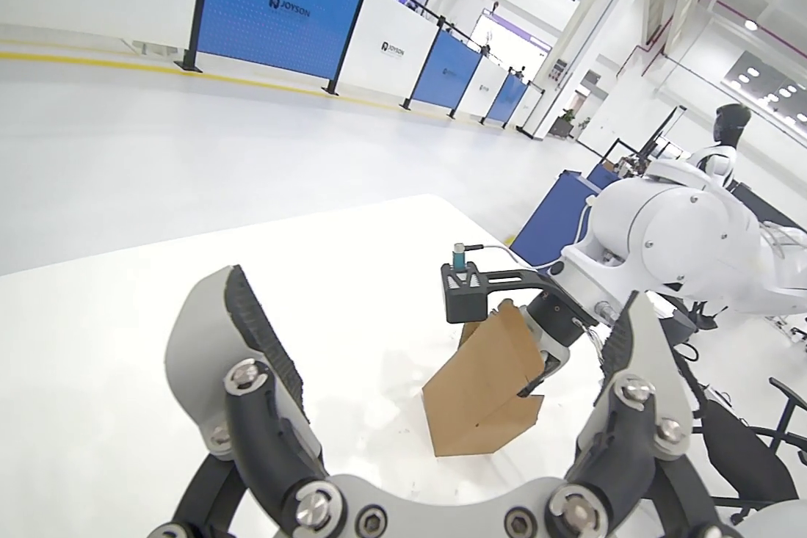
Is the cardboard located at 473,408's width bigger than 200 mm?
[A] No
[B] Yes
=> [A]
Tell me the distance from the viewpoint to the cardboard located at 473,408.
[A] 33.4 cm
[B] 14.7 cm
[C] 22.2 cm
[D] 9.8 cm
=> [A]
